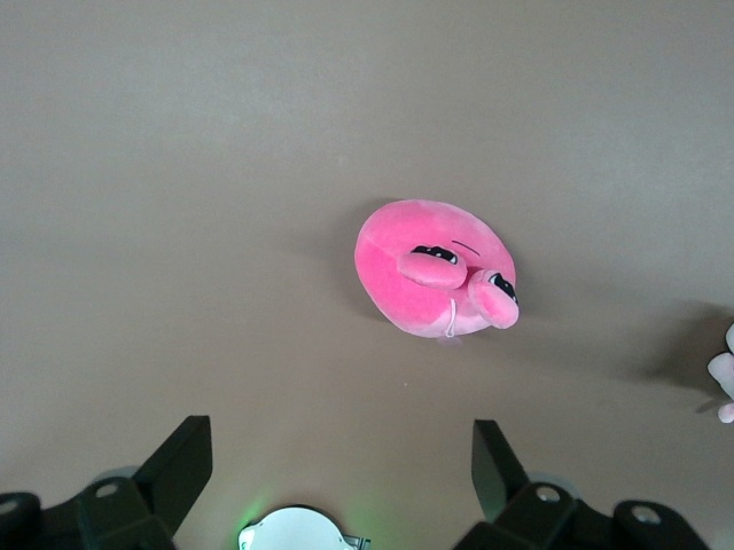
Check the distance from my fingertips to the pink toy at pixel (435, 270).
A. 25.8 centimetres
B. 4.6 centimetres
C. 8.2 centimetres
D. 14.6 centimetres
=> A.
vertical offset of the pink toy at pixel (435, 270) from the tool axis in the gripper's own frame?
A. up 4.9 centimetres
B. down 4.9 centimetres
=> A.
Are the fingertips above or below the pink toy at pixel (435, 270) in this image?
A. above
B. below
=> B.
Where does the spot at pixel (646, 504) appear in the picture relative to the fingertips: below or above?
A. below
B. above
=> A.
